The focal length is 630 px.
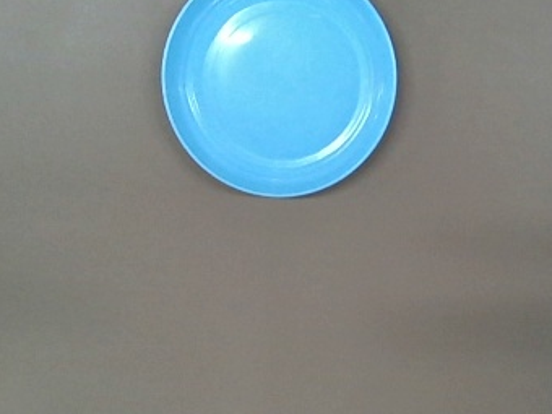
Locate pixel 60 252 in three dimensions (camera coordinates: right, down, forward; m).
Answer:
(-0.202, 0.043, 0.604)

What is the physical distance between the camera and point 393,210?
0.566 metres

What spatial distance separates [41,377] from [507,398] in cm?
45.5

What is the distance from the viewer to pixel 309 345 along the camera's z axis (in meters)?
0.598

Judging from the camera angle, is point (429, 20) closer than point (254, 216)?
Yes

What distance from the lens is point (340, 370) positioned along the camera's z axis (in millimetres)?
600

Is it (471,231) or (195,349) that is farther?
(195,349)

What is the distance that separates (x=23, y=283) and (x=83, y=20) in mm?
254

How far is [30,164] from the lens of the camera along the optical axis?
0.590 metres

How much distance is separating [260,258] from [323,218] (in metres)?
0.070

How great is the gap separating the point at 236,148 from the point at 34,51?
0.200 meters

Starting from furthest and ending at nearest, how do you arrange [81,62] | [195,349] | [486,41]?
[195,349], [81,62], [486,41]

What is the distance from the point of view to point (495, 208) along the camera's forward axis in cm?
55.6

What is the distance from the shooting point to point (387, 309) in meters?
0.584

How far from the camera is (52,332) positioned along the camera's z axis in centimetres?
62.0

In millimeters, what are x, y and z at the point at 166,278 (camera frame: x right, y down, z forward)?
(-102, 67, 598)

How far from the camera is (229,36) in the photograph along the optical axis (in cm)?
54.5

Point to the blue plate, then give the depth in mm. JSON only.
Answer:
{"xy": [281, 75], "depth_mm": 548}
